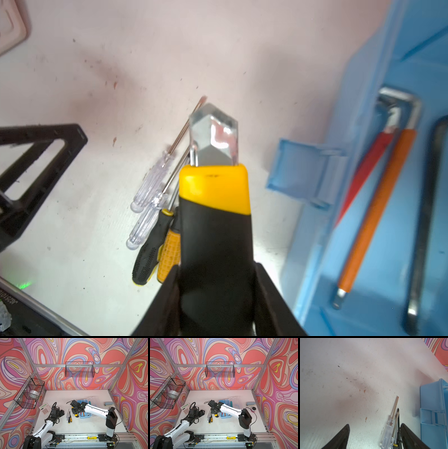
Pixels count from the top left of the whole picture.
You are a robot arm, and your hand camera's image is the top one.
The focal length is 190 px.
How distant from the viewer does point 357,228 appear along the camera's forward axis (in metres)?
0.201

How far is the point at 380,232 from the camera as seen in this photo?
19.9 centimetres

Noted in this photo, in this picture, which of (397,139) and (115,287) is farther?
(115,287)

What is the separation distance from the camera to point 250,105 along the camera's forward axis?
0.684 ft

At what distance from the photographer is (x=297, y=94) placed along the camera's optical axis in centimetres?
20.4

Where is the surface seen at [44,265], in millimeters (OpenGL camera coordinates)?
(-244, -123, -241)

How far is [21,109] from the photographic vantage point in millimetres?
237

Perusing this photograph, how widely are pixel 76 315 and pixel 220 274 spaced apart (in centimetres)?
28.9

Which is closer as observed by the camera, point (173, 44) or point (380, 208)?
point (380, 208)

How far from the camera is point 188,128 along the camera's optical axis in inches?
8.50

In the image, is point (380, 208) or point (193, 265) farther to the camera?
point (380, 208)

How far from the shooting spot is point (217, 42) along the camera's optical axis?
210 mm

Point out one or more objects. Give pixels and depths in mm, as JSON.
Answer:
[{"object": "yellow-and-black utility knife", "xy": [214, 204], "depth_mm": 78}]

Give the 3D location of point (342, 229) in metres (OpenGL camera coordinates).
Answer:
(0.121, -0.059, -0.202)

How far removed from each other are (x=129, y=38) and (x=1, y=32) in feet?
0.552

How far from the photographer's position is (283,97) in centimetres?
20.5

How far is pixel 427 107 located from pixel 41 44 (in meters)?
0.445
